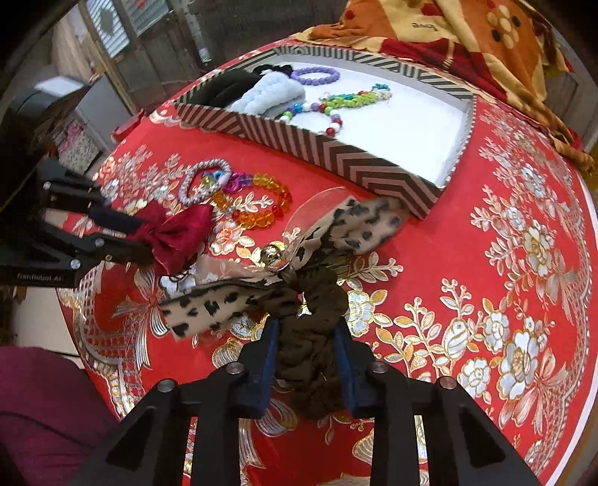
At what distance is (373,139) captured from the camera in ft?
0.598

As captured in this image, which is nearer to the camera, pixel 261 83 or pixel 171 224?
pixel 171 224

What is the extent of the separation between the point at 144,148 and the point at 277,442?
1.205 ft

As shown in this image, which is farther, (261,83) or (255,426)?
(261,83)

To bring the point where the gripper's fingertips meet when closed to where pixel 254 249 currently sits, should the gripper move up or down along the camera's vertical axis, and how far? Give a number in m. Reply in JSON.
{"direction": "up", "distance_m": 0.048}

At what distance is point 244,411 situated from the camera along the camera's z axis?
0.065m

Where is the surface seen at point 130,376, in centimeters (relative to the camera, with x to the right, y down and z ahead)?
(-13.5, 8.7, 12.9)

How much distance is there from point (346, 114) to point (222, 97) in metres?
0.157

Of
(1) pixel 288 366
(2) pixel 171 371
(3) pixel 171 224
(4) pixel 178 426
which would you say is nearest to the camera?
(4) pixel 178 426

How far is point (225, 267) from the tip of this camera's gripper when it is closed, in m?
0.068

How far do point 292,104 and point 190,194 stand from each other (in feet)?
0.466

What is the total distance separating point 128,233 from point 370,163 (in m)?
0.196

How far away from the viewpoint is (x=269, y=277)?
128mm

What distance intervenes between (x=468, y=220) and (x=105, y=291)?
1.071ft

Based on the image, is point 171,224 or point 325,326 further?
point 171,224

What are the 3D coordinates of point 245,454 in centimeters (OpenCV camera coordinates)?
(-3.5, 11.7, 10.4)

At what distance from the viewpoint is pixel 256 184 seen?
17.4 centimetres

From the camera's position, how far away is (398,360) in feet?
0.388

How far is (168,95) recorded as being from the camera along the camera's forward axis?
1.160 meters

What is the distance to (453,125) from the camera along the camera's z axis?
18.6 cm

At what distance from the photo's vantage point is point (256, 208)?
0.168 m

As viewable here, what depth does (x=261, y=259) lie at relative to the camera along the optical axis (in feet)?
0.499

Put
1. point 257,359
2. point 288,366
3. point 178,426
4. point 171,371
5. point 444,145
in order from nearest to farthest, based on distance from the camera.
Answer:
point 178,426 → point 257,359 → point 288,366 → point 171,371 → point 444,145

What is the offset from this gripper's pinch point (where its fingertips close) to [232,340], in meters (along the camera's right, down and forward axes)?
(-0.044, 0.010, 0.005)

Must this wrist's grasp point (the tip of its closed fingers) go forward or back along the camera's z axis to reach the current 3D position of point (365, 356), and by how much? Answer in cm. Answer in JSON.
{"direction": "back", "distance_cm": 4.2}

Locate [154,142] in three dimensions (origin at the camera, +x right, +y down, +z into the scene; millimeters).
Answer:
(-207, -173, 242)

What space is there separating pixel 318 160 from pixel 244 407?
16.8 centimetres
